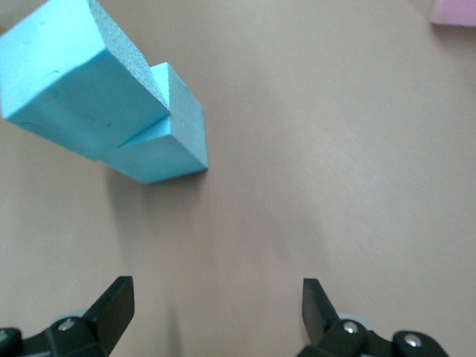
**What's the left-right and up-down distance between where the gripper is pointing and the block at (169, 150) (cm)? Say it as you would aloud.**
Four centimetres to the left, eight centimetres up

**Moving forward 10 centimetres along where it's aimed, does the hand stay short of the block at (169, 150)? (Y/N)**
N

